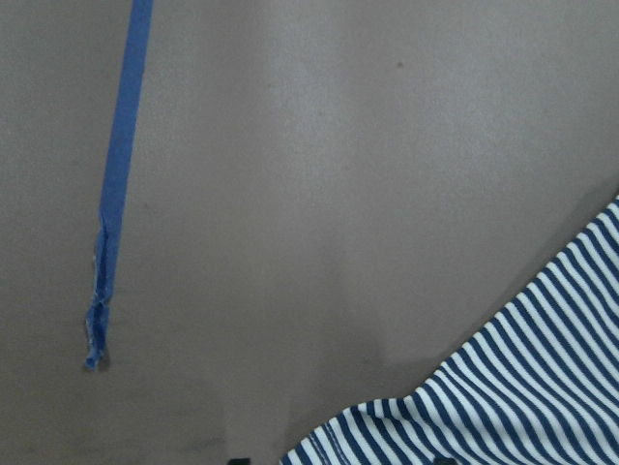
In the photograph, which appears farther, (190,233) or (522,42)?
(522,42)

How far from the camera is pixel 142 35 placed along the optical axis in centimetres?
19.8

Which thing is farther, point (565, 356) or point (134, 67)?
point (134, 67)

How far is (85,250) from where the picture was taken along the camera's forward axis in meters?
0.17

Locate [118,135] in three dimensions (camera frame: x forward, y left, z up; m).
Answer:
(0.187, 0.080, 0.041)

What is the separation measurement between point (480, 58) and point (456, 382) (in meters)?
0.14

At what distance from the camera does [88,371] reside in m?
0.17

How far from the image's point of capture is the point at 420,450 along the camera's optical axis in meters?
0.16

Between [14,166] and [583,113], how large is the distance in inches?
9.61

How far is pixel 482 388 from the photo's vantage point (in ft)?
0.54

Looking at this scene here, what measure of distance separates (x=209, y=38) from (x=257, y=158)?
0.200ft

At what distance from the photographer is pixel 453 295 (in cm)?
17.9

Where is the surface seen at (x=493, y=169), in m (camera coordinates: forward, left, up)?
(0.193, -0.079, 0.028)

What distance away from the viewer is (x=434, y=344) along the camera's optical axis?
0.572 feet

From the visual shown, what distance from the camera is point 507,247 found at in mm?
185

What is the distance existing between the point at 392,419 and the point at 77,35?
0.20 m

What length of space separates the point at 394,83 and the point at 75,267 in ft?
0.50

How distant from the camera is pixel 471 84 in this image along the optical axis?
0.20 metres

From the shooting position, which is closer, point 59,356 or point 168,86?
point 59,356

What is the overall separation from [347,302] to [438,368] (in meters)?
0.04

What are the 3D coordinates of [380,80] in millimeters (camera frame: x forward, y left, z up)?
(199, -31, 68)
